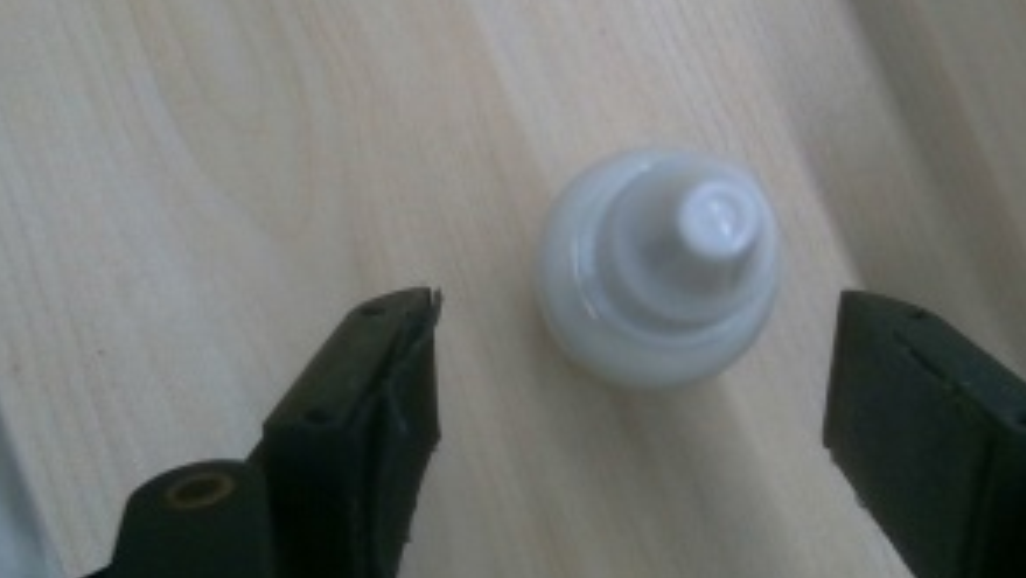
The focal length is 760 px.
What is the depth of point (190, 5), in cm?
14.5
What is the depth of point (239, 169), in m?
0.143
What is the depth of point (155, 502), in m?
0.064
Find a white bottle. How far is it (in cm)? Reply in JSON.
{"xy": [653, 299], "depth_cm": 13.9}
